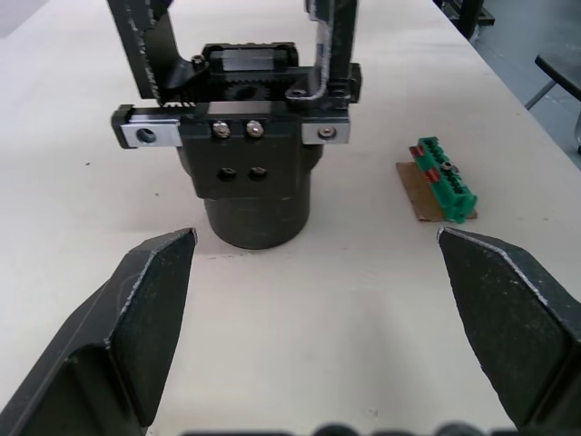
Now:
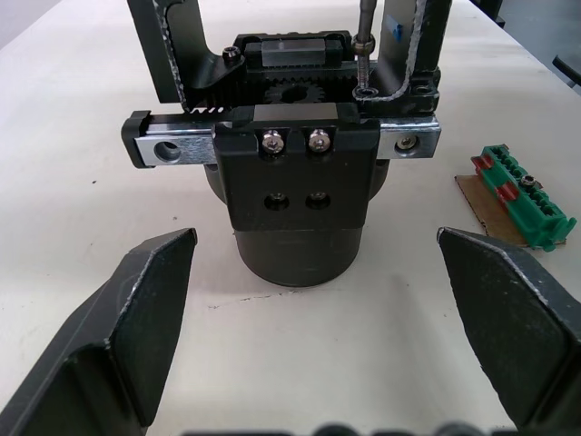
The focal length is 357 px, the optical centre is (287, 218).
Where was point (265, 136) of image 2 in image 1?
[215, 125]
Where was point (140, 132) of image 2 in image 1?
[124, 120]
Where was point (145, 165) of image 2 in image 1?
[129, 147]
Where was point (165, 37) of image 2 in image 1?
[142, 52]
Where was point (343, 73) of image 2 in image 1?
[286, 77]
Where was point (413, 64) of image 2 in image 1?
[328, 73]
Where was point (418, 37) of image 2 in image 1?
[330, 55]
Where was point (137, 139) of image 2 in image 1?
[122, 126]
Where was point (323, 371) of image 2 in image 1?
[269, 311]
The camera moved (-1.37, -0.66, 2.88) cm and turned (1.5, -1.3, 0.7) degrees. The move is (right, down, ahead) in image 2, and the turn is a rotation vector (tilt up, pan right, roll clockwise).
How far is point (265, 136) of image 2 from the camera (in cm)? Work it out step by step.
Match in image 1: (215, 125)
Lens distortion: small
With the camera's turn undone = (215, 125) rotated by (-1.5, 1.3, -0.7) degrees = (223, 136)
Shift in x = 223 - 265 = -42 px
Pixels from centre = 223 - 287 = -64 px
Depth = (focal length * move right - pixels from centre * move ahead) / shift = (357 * (-1.37) - (-64) * 2.88) / (-42) = (-489.09 - (-184.32)) / (-42) = -304.77 / (-42) = 7.3 cm
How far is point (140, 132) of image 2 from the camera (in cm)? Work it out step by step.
Match in image 1: (124, 120)
Lens distortion: small
With the camera's turn undone = (124, 120) rotated by (-1.5, 1.3, -0.7) degrees = (134, 133)
Shift in x = 134 - 140 = -6 px, too small to triangulate
Estimated depth ~ 8.3 cm
